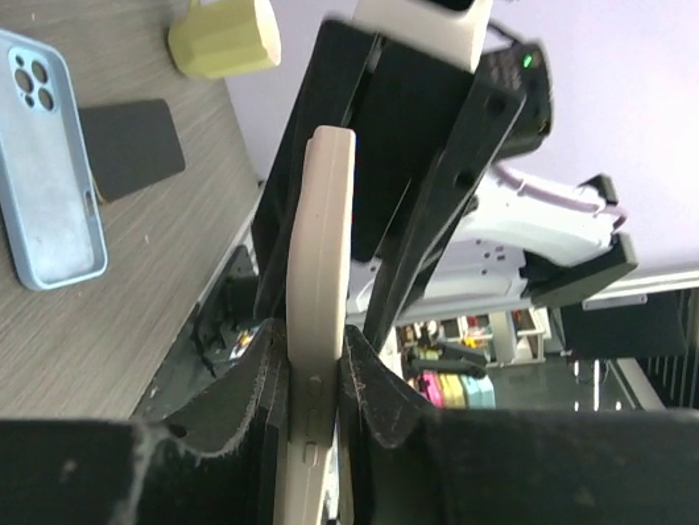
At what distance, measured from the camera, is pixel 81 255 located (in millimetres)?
368

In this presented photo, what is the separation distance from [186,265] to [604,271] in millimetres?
404

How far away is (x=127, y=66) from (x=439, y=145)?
37.8 centimetres

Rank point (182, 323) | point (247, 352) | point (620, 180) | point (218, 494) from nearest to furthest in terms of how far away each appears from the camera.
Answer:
point (218, 494) → point (247, 352) → point (182, 323) → point (620, 180)

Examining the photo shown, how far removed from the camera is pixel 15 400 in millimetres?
294

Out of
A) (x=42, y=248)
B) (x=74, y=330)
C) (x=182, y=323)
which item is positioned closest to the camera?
(x=42, y=248)

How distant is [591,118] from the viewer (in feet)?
2.509

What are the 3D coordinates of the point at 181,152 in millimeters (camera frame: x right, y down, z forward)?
(-179, -117, 542)

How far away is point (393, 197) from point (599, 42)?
0.632 metres

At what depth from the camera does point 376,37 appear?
0.215 m

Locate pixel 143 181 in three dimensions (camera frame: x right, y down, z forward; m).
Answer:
(-0.188, -0.074, 0.461)

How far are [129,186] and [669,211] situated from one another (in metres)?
0.791

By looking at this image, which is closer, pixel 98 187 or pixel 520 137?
pixel 520 137

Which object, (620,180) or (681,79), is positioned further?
(620,180)

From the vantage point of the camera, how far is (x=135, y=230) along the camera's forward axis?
0.449 metres

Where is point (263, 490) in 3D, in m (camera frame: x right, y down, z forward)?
(-0.011, 0.029, 0.066)

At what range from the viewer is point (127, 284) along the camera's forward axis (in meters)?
0.426

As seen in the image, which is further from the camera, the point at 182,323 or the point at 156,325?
the point at 182,323

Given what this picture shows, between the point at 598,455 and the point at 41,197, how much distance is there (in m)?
0.381

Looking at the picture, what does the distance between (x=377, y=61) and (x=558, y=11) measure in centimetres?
60.2

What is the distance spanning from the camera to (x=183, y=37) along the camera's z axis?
1.834 ft

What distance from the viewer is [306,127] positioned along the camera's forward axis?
207mm

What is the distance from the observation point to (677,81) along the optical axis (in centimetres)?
73.3
